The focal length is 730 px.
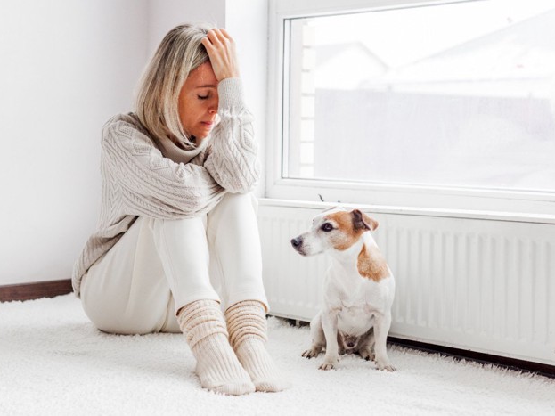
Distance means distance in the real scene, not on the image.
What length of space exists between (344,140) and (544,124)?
70 centimetres

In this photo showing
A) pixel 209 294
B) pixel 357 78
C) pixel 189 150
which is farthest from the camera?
pixel 357 78

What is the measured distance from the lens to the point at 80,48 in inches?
109

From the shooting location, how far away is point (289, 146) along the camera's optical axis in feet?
8.90

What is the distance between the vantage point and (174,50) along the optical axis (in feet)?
6.27

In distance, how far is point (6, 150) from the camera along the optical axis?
102 inches

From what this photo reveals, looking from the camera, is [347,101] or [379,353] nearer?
[379,353]

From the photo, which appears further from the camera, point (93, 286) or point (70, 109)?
point (70, 109)

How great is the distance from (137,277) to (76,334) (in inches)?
14.8

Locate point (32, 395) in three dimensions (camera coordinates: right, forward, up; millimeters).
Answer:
(-520, 1552, -399)

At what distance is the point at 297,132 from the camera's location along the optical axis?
269 centimetres

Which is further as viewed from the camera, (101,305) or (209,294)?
(101,305)

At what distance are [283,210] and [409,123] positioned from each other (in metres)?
0.49

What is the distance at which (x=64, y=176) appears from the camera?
2766 mm

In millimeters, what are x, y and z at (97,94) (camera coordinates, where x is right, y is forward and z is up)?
(-698, 2838, 439)

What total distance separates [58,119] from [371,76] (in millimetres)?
1170

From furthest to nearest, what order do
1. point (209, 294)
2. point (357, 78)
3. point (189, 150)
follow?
1. point (357, 78)
2. point (189, 150)
3. point (209, 294)

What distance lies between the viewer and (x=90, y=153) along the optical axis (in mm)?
2831

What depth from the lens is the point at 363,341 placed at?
2018 mm

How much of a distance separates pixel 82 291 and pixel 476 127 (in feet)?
4.13

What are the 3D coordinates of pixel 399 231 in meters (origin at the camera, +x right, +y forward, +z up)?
(0.35, 2.12, -0.07)

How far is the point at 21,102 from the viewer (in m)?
2.63

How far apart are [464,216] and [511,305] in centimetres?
26
